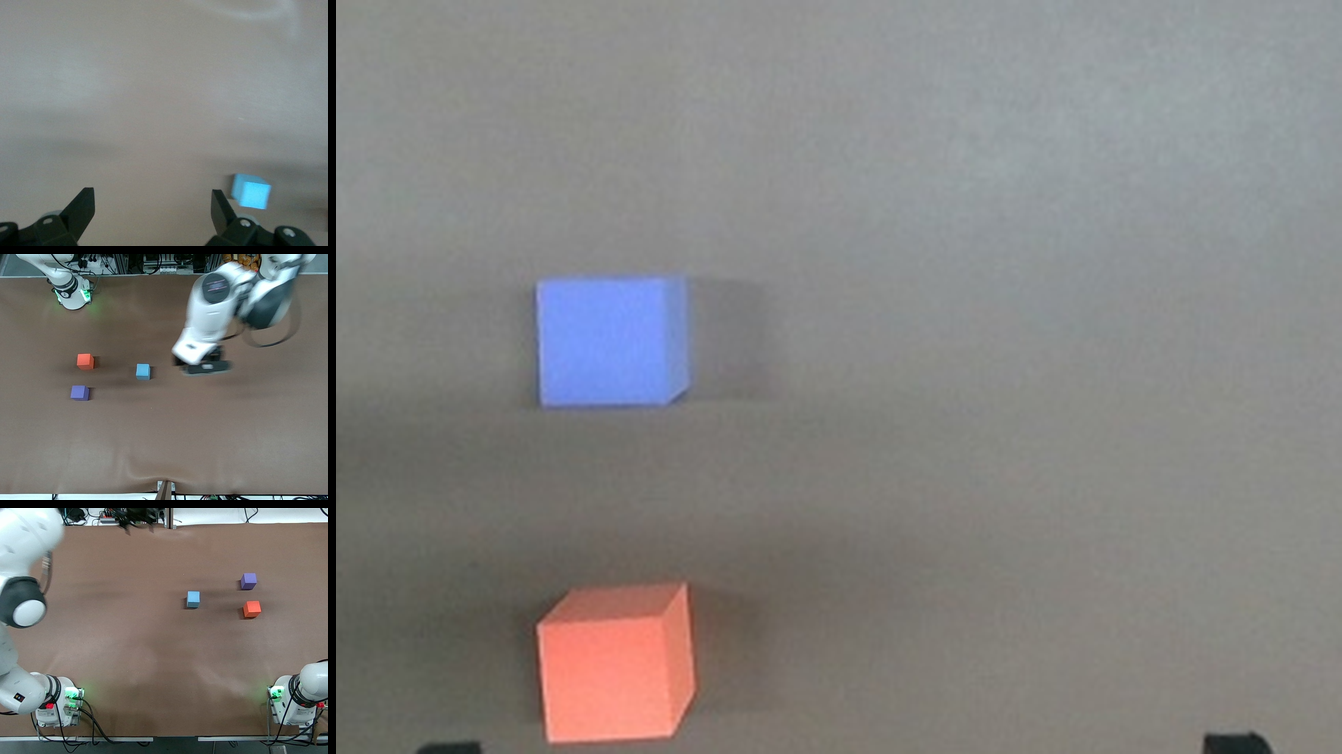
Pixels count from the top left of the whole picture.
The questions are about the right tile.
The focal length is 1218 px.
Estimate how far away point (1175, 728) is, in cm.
65.4
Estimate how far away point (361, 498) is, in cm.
64.5
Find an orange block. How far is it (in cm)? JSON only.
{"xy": [612, 661], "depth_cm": 58.9}
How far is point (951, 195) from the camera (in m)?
0.63
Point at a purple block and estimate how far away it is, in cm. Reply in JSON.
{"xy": [612, 342], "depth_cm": 57.4}
